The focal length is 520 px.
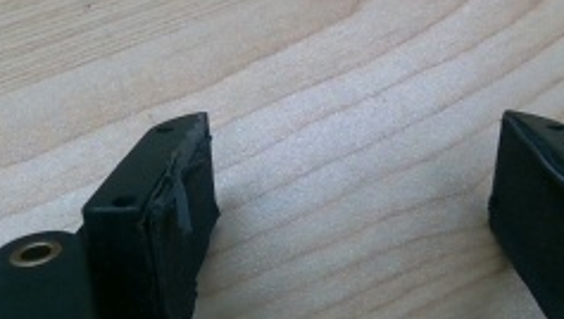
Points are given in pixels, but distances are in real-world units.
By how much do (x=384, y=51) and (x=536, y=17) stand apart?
41 mm

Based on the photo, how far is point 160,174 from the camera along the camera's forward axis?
0.076m

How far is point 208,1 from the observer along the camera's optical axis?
134 mm

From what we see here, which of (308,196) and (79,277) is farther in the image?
(308,196)

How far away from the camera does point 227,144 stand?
115 mm

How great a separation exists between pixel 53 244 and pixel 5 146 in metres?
0.059

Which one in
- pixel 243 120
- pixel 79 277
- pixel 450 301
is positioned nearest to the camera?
pixel 79 277

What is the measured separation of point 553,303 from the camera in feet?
0.250

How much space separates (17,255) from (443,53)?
9.9cm

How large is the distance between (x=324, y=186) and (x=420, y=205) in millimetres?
20

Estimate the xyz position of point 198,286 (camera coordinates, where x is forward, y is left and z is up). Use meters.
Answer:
(0.101, 0.016, -0.025)

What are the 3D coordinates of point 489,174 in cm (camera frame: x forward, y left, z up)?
(10.8, -4.5, -0.3)

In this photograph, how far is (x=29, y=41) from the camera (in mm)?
131

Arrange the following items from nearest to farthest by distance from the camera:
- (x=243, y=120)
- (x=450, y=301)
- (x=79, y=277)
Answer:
(x=79, y=277), (x=450, y=301), (x=243, y=120)

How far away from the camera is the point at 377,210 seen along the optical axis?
106 mm

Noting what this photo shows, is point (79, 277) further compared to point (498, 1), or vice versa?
point (498, 1)

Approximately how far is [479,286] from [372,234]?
2.3 cm

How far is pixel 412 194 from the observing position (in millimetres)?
107

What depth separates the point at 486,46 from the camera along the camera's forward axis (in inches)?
4.85

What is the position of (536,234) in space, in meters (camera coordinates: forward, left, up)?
(0.080, -0.041, -0.012)

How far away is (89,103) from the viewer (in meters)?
0.122

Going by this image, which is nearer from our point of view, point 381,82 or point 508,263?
point 508,263

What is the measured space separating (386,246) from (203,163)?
4.0cm
